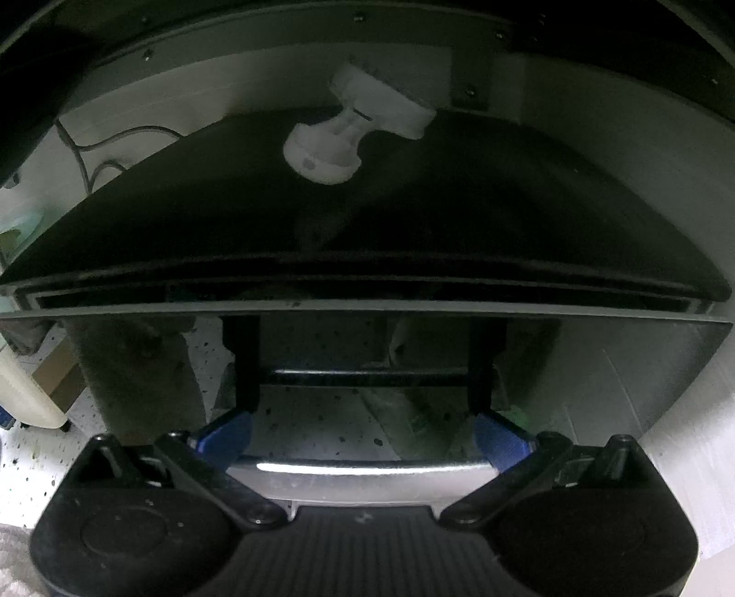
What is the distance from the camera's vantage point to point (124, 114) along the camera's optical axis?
42.7 cm

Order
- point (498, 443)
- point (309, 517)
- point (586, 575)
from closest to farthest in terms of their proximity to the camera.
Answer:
point (586, 575)
point (309, 517)
point (498, 443)

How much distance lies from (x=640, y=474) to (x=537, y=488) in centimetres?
3.3

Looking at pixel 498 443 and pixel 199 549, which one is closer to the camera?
pixel 199 549

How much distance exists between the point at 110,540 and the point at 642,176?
1.204 ft

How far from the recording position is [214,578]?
39 millimetres

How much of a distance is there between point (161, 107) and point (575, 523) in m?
0.700

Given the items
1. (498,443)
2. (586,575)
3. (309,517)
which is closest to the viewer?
(586,575)

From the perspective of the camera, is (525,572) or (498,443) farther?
(498,443)

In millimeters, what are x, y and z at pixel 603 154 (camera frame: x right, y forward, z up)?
(236, 247, 173)

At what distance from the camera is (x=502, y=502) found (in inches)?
2.42

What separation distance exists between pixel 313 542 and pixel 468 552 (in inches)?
1.04

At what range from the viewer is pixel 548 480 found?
0.236ft

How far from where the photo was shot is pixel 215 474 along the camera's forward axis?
0.070 meters

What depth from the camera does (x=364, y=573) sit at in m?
0.043

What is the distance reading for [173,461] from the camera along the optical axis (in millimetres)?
73

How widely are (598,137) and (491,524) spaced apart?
0.369m

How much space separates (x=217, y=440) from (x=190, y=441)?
0.42 inches

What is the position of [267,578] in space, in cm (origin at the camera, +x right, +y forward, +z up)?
(-1.5, 4.0, -3.8)

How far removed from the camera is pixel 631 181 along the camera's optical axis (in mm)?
217

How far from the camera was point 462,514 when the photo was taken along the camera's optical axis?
5.8 centimetres

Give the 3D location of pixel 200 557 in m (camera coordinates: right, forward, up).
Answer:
(-0.027, 0.042, -0.038)
